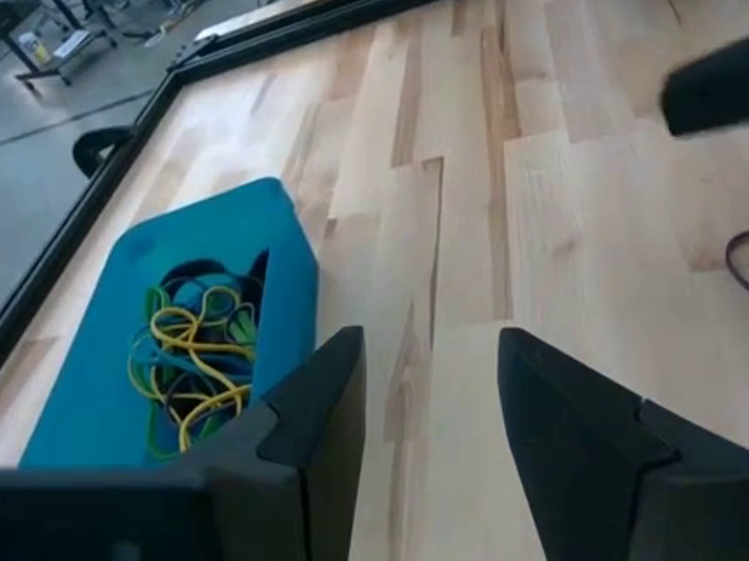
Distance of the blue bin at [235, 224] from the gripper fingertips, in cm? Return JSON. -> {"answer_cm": 28.5}
